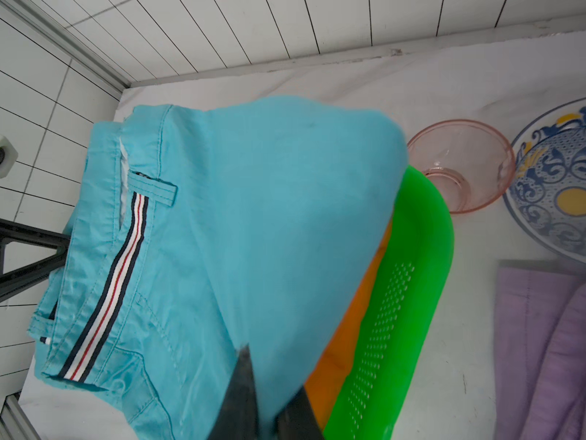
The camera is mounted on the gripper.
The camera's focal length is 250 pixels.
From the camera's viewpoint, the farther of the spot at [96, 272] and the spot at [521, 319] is the spot at [521, 319].
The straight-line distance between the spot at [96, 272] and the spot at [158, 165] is 0.09 m.
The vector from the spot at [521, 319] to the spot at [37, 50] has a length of 0.81 m.
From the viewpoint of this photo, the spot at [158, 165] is 0.18 m away.
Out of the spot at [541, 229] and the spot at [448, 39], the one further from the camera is the spot at [448, 39].
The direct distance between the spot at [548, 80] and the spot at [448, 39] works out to 0.11 m.
